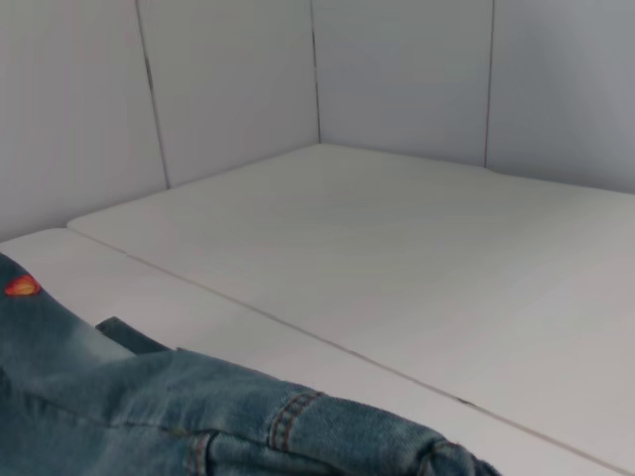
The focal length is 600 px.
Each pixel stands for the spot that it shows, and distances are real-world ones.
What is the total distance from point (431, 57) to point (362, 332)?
2.150 feet

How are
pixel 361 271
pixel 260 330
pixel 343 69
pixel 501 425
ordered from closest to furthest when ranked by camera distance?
pixel 501 425 → pixel 260 330 → pixel 361 271 → pixel 343 69

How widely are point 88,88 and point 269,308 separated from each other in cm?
50.7

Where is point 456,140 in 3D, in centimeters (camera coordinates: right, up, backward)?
(24.1, 18.1, -108.9)

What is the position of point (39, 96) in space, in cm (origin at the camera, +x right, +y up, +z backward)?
(-40.7, 20.6, -86.9)

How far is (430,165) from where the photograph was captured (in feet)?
3.66

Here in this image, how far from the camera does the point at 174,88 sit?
1022 millimetres

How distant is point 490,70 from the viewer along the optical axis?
1004mm

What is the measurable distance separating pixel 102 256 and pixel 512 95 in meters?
0.68

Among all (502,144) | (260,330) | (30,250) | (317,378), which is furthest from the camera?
(502,144)

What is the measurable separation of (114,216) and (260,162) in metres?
0.35

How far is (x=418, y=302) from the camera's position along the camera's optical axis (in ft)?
2.08

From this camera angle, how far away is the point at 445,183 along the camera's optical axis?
1.01 metres

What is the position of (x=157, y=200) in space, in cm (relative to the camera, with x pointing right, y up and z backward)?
(-27.8, 6.6, -100.9)

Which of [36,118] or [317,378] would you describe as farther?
[36,118]

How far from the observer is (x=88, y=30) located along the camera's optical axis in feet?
2.94

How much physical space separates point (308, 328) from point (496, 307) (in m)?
0.19

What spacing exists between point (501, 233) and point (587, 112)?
0.28 m

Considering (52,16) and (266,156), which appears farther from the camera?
(266,156)

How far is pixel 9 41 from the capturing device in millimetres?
823

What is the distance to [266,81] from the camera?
45.75 inches

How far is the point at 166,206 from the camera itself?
0.98 meters

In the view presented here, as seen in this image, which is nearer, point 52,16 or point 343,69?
point 52,16
